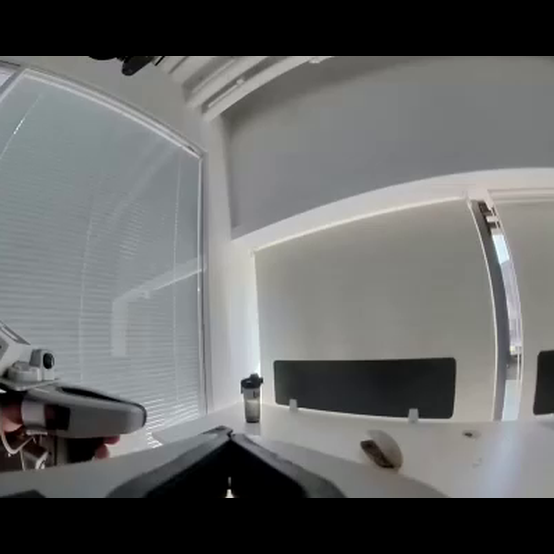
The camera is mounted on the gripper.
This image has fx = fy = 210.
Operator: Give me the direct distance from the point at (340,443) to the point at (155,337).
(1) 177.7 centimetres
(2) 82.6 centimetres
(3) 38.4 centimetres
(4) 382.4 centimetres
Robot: 2
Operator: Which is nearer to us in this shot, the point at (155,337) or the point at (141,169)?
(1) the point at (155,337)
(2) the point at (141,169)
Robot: 1
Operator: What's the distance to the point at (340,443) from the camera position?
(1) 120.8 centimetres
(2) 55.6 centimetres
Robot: 2
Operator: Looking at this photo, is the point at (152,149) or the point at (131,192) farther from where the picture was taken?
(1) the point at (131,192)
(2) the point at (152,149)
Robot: 2
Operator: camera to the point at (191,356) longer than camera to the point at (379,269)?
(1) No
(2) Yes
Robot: 1
